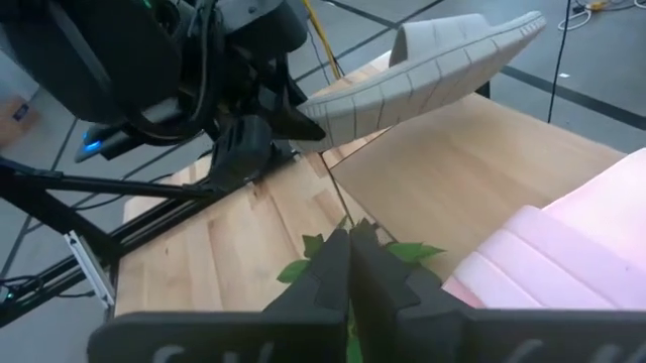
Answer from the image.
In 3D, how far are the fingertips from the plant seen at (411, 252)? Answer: About 158 mm from the plant seen at (411, 252).
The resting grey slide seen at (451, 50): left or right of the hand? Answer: It's right for the resting grey slide seen at (451, 50).
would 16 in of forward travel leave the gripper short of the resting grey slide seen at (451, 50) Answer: No.
